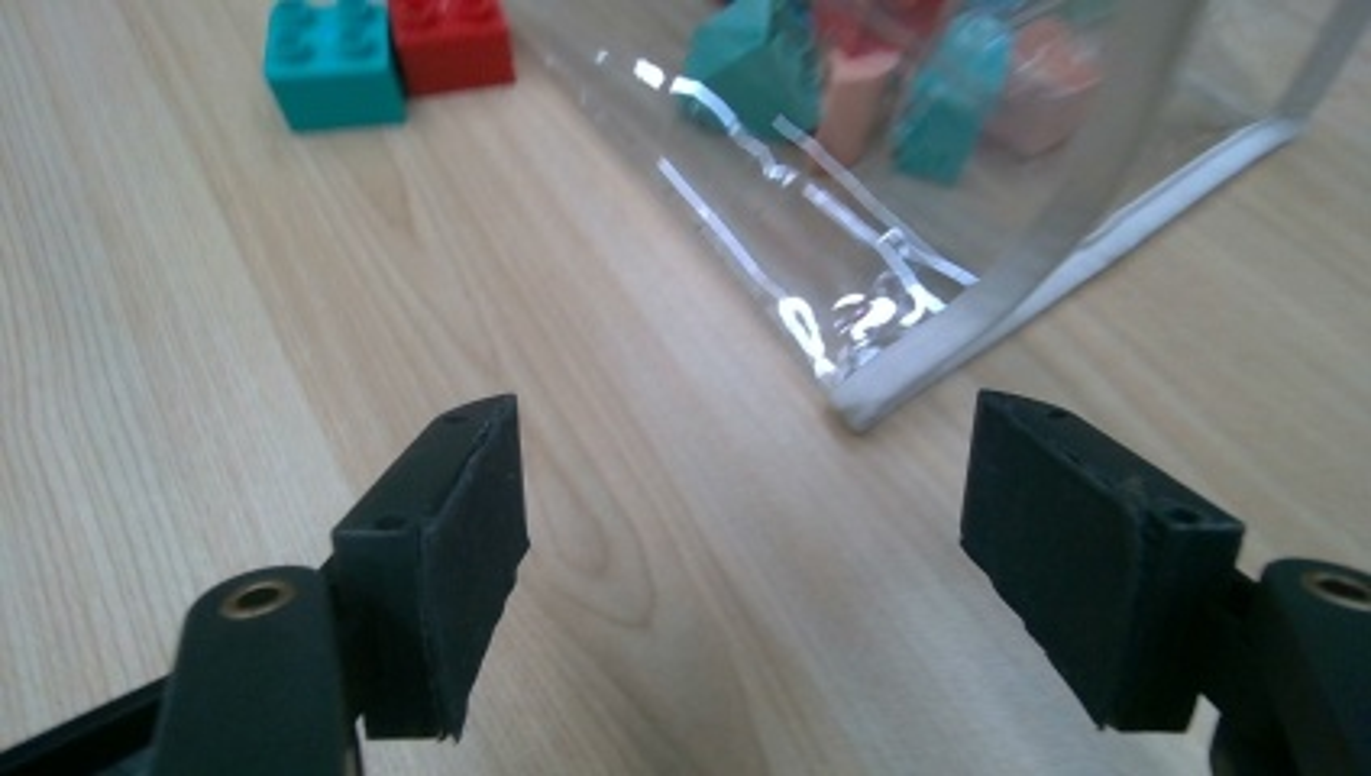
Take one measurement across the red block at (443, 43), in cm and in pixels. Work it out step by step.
Real span ≈ 3.1 cm
Opposite edges: (398, 49), (510, 35)
Apparent span = √((510 − 398)² + (49 − 35)²) = 113 px
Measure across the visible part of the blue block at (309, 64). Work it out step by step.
Real span ≈ 3.3 cm
Opposite edges: (263, 69), (392, 57)
Apparent span = √((392 − 263)² + (69 − 57)²) = 130 px
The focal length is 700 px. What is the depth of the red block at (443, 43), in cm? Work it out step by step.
Depth = focal length × real span ÷ apparent span = 700 × 3.1 ÷ 113 = 19.2 cm
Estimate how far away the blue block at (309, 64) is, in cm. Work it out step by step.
Depth = focal length × real span ÷ apparent span = 700 × 3.3 ÷ 130 = 17.8 cm
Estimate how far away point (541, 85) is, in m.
0.216
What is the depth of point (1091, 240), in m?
0.193
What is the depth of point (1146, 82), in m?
0.102
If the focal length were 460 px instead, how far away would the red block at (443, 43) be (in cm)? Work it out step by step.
Depth = focal length × real span ÷ apparent span = 460 × 3.1 ÷ 113 = 12.6 cm
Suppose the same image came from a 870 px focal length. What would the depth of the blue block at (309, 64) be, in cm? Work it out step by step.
Depth = focal length × real span ÷ apparent span = 870 × 3.3 ÷ 130 = 22.1 cm
